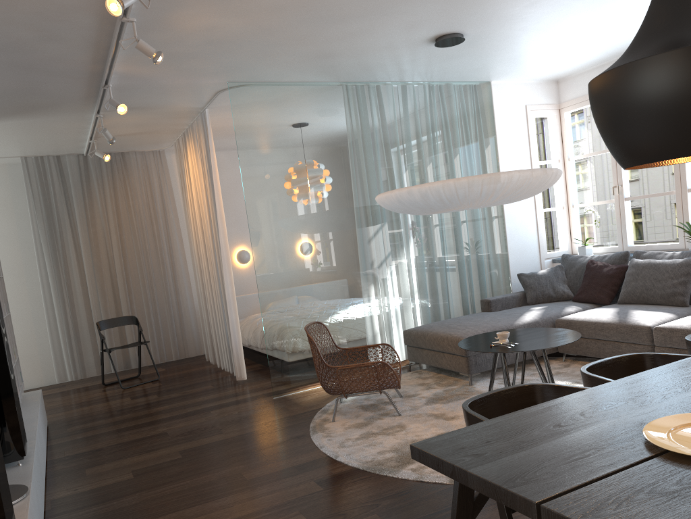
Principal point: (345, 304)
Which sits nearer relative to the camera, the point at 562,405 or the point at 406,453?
the point at 562,405

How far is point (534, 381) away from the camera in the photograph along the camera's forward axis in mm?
4793

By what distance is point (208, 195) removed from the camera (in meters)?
6.19

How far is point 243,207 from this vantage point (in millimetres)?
8569

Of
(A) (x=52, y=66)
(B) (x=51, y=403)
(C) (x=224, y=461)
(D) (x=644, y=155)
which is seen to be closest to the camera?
(D) (x=644, y=155)

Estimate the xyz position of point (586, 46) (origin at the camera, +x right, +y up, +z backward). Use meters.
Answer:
(2.20, 2.36, -5.45)

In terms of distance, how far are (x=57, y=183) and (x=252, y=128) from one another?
3.34 m

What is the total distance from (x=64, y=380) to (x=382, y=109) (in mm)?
4997

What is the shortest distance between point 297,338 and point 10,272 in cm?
416

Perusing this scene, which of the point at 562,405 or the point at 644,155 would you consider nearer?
the point at 644,155

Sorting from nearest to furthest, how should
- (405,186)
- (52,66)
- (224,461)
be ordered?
(224,461), (52,66), (405,186)

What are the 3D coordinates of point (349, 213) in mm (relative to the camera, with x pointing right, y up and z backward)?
(42, 857, -5654)

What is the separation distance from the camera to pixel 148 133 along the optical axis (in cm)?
668

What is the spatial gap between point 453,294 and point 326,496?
11.4ft

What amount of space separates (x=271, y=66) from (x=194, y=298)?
4208 mm

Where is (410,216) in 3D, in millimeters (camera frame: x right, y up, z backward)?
(650, 875, -5952)

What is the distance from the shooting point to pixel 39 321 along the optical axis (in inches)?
294

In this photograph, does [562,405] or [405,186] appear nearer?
[562,405]

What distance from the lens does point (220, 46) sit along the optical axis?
4230 millimetres

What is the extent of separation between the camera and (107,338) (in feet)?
24.5

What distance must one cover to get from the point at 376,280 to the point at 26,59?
335 cm

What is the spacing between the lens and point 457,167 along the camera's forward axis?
20.3 ft

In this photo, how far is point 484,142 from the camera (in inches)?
249
